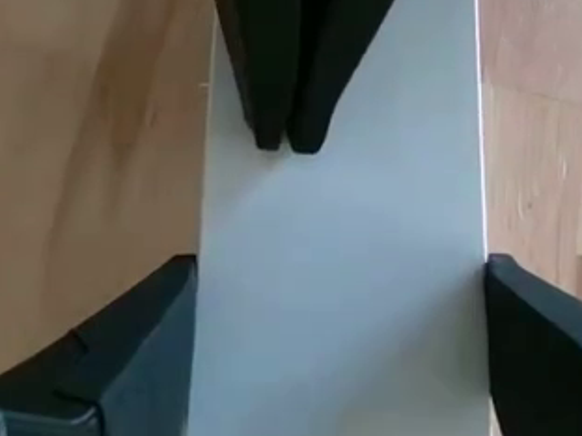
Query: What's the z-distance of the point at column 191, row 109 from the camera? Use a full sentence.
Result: From where the picture was taken, the point at column 191, row 109 is about 156 mm away.
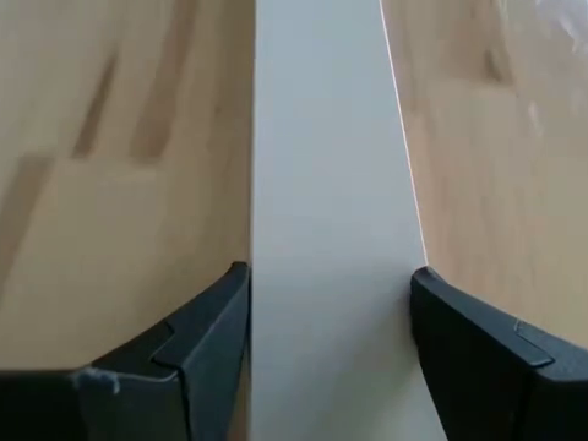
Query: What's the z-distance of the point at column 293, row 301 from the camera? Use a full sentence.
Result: From where the picture was taken, the point at column 293, row 301 is about 93 mm away.
